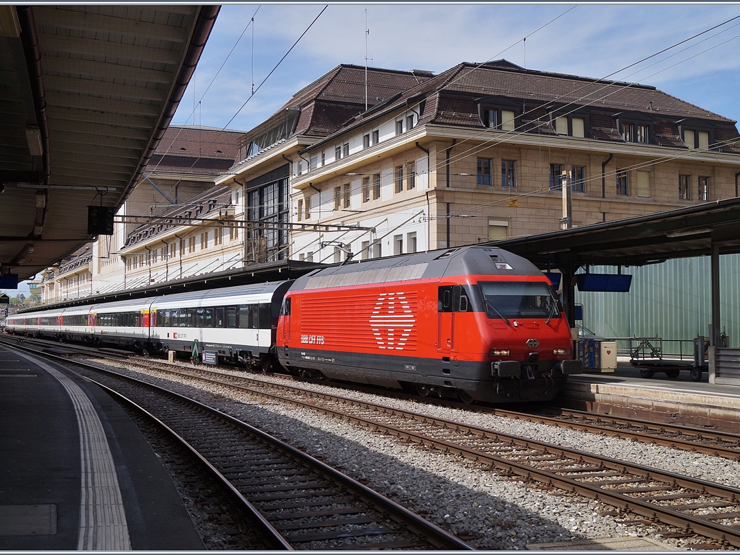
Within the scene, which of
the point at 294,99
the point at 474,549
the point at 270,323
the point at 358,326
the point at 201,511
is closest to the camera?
the point at 474,549

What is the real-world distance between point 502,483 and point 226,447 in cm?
466

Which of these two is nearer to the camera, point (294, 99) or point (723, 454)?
point (723, 454)

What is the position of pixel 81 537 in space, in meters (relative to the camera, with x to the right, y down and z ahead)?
(-2.51, 2.26, 6.52)

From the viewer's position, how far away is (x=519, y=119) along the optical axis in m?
36.2

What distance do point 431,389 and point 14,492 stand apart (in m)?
10.3

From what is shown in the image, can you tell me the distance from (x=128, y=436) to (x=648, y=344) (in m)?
20.4

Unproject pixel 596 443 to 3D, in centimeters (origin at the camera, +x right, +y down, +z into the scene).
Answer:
(352, 257, 1167)

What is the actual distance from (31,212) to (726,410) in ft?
64.7

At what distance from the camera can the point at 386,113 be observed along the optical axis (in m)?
37.0

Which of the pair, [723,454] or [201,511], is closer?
[201,511]

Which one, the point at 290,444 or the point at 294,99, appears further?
the point at 294,99

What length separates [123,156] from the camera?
15889 millimetres

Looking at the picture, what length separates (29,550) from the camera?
6221 millimetres

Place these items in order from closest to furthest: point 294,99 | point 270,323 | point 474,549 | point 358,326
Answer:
point 474,549 → point 358,326 → point 270,323 → point 294,99

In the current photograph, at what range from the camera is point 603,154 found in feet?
126

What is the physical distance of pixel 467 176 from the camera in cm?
3529

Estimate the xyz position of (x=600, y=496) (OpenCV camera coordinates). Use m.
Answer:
(2.52, 2.40, 8.22)

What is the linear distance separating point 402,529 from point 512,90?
34012mm

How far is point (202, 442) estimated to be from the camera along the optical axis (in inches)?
479

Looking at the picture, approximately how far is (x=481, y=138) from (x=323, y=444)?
2546cm

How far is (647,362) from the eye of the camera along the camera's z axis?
20.5m

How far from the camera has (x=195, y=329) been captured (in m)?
32.5
